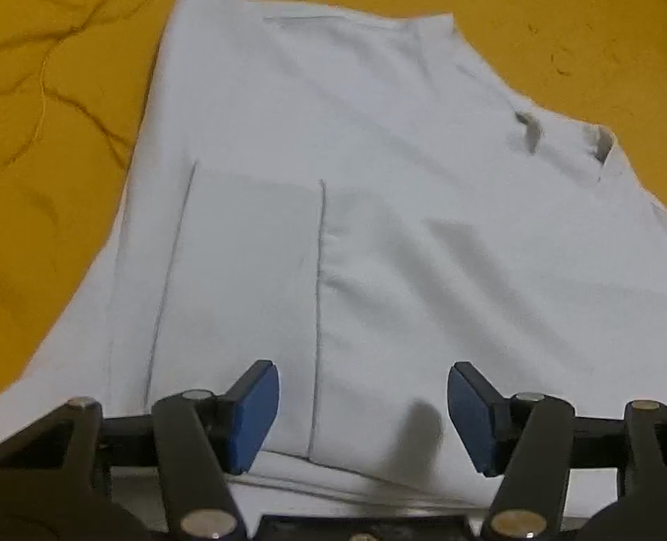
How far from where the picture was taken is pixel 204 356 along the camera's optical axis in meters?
0.153

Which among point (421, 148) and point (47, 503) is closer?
point (47, 503)

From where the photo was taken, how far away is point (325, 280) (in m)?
0.189

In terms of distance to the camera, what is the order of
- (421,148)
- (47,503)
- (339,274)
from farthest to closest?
(421,148)
(339,274)
(47,503)

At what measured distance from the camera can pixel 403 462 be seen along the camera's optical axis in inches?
6.51

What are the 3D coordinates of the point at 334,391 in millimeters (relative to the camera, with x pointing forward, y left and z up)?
(168, 0, -39)

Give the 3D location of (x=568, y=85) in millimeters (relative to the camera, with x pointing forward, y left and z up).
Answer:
(458, -230, 181)

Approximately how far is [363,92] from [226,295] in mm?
147

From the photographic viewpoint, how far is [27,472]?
65 mm

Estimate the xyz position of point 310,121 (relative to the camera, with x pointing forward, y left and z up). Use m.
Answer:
(0.229, 0.011, 0.067)

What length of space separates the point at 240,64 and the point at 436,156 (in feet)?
0.357

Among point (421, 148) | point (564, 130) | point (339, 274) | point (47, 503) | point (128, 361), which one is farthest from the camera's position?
point (564, 130)

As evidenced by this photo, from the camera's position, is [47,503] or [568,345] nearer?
[47,503]

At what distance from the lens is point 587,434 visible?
3.51 inches

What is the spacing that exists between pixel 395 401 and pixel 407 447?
17mm

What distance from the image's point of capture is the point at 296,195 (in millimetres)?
201

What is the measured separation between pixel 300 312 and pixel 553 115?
28.4cm

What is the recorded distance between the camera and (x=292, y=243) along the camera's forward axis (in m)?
0.190

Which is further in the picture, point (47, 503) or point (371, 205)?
point (371, 205)

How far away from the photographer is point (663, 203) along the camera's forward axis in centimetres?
41.4

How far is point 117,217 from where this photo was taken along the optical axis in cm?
16.1
